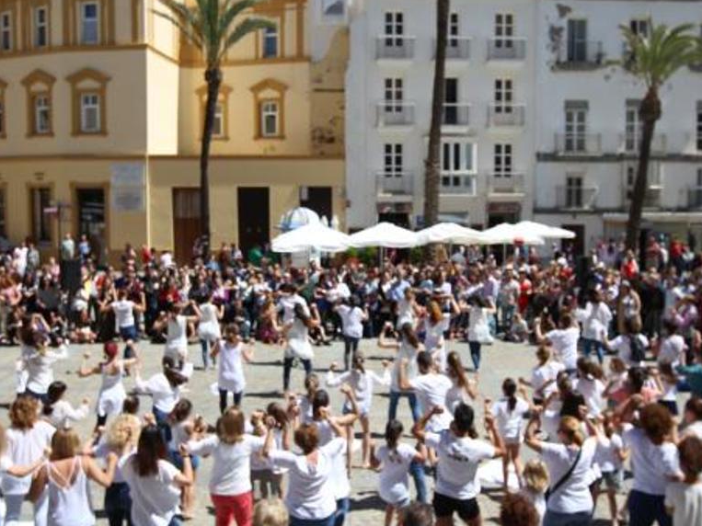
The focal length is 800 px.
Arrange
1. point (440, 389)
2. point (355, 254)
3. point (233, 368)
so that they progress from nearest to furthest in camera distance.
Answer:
1. point (440, 389)
2. point (233, 368)
3. point (355, 254)

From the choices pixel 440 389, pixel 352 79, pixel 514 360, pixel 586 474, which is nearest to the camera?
pixel 586 474

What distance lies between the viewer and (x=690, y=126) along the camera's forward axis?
35.4 meters

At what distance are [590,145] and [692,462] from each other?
3100 centimetres

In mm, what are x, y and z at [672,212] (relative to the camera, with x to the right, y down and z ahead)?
(14075, -2207, 35024)

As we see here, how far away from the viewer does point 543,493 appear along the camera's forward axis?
21.6 feet

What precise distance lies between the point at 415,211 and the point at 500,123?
5325 millimetres

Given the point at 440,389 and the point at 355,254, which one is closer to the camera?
the point at 440,389

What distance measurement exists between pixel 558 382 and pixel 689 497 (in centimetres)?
241

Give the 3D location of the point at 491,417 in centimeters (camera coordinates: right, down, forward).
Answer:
(133, 145, 757)

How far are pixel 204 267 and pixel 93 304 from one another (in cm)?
336

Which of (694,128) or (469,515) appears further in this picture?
(694,128)

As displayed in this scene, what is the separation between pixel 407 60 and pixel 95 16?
13491 millimetres

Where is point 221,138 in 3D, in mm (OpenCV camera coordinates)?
(-6134, -5911, 37863)

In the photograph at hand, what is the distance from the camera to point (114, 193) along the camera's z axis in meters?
34.0

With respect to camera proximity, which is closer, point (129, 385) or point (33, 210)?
point (129, 385)

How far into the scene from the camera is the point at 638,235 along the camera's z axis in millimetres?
33615

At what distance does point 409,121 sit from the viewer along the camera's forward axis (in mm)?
34692

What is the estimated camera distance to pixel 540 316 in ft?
58.5

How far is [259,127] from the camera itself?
37.5 meters

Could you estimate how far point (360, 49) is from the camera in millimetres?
34923

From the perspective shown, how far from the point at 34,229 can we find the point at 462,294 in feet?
76.8

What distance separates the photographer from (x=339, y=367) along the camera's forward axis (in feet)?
51.7
